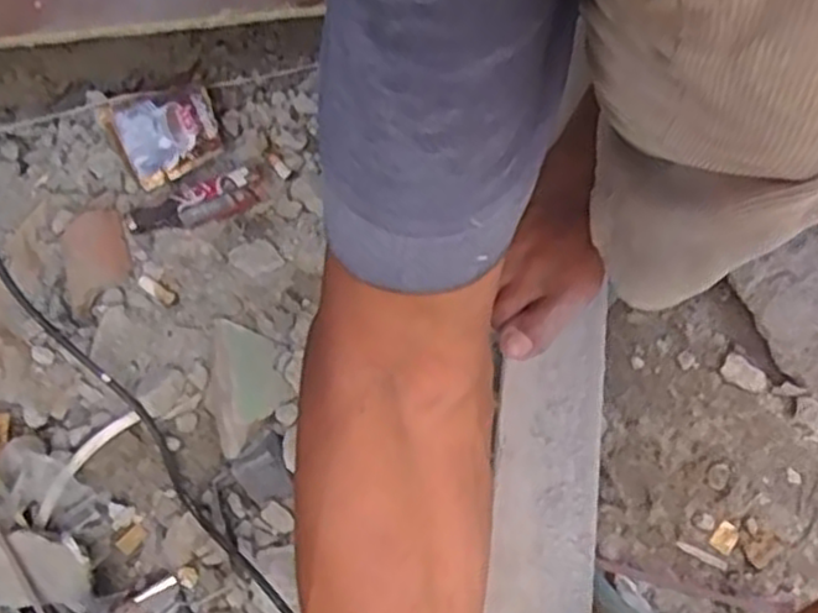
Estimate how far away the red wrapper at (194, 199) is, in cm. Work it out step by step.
Opposite edges: (127, 226), (261, 181)
True size ≈ 11.2 cm
Apparent size = √((261 - 127)² + (226 - 181)²) = 141 px
Focal length ≈ 840 px
Depth = focal length · true size / apparent size = 840 · 11.2 / 141 = 66.7 cm
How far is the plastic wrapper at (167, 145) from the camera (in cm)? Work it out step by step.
Opposite edges: (114, 148), (213, 108)
True size ≈ 8.5 cm
Apparent size = √((213 - 114)² + (148 - 108)²) = 107 px
Depth = focal length · true size / apparent size = 840 · 8.5 / 107 = 66.7 cm
